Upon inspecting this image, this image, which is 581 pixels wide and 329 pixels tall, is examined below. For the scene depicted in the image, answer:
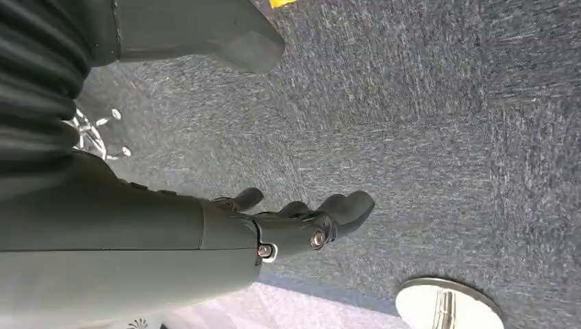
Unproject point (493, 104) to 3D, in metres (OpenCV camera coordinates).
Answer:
(0.390, -0.120, 0.565)

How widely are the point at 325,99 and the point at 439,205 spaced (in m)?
0.395

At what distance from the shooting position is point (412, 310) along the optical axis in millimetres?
977

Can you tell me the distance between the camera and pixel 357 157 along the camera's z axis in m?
0.779

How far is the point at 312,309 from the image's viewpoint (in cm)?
137.2

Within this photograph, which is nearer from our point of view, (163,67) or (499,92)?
(499,92)

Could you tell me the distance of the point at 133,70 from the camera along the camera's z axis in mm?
985

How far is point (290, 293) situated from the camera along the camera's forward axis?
4.514ft

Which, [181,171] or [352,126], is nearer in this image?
[352,126]

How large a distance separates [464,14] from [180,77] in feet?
2.464

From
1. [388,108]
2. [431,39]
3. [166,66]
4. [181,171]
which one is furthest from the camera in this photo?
[181,171]

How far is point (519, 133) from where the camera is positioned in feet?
1.881

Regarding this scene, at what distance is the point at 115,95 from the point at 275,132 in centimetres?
69.0

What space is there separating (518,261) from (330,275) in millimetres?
617

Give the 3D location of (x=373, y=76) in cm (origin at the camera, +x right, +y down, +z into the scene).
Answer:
(17.9, -19.5, 63.8)

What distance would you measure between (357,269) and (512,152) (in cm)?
63.5

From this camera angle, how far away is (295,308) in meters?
1.441

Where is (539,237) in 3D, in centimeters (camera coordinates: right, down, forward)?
(57.6, 16.4, 68.0)

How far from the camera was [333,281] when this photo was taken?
3.808ft

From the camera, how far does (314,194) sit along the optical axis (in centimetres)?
93.2

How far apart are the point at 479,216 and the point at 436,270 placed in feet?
0.833

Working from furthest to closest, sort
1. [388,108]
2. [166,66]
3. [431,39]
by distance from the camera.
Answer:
[166,66]
[388,108]
[431,39]

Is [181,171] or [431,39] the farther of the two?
[181,171]
